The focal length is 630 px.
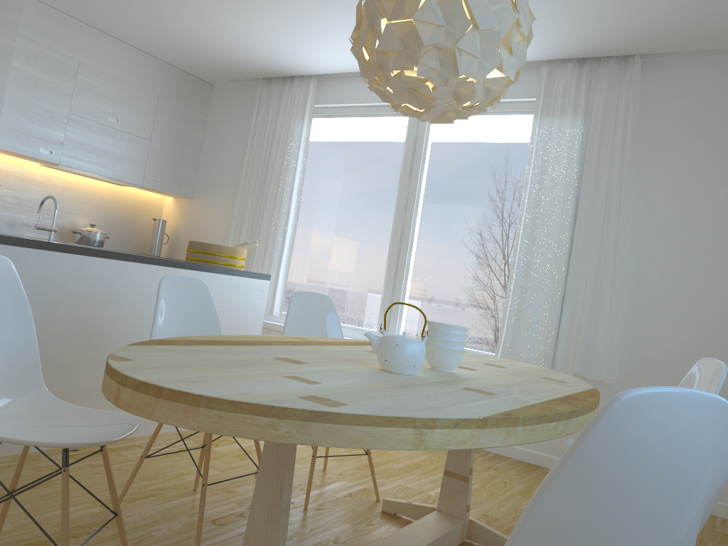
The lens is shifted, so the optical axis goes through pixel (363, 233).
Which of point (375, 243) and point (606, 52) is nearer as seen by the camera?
point (606, 52)

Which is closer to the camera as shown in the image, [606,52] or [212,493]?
[212,493]

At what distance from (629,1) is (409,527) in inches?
113

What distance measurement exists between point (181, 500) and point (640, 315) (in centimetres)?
285

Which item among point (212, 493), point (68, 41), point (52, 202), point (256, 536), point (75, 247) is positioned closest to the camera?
point (256, 536)

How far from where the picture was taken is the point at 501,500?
320 centimetres

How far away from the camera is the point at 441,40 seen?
1.98 m

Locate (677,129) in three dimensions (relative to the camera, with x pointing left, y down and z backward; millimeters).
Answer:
(-1961, -648, -3940)

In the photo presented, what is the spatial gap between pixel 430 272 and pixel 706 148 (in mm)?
2016

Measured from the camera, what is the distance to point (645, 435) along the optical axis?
2.62 feet

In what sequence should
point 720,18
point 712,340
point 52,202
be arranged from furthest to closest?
point 52,202 > point 712,340 > point 720,18

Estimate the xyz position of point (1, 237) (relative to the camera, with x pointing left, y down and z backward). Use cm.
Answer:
(153, 2, -266)

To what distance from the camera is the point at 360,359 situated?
6.88 ft

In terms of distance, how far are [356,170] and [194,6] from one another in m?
1.79

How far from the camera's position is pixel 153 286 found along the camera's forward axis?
3348 mm

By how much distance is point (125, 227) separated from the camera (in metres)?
5.96

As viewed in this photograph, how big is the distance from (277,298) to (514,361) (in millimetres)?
2723

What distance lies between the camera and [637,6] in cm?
344

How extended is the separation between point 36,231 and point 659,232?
475 centimetres

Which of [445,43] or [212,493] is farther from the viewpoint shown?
[212,493]

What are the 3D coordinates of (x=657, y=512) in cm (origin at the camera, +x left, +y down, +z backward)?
(-39, 37, -84)

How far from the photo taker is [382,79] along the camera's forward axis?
85.2 inches

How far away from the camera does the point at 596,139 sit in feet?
13.5
